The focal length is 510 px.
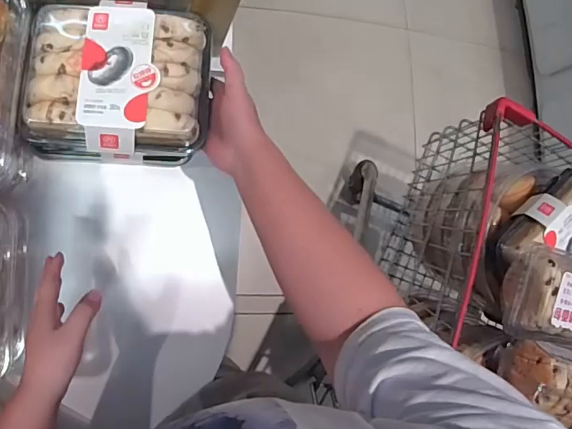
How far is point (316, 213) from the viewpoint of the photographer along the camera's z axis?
1.505ft

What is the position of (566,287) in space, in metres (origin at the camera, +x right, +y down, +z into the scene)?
(0.335, 0.084, 0.523)

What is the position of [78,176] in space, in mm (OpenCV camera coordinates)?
(-271, -50, 622)

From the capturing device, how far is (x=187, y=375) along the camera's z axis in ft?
2.115

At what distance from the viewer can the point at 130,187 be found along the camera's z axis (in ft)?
2.070

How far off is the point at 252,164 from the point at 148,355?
0.316 meters

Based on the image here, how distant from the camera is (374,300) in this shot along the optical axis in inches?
16.11

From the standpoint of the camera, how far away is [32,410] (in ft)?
1.171

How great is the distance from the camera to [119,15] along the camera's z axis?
1.532 ft

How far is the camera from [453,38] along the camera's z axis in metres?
1.556

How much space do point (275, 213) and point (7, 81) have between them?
28.7cm

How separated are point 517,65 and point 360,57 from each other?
642mm

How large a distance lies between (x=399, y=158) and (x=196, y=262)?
95.4cm

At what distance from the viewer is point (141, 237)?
63.4 centimetres

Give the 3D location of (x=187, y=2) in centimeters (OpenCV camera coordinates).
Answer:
(-11.0, -25.5, 56.0)

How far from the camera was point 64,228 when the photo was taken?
1.988 ft

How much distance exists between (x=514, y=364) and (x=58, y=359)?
510 millimetres
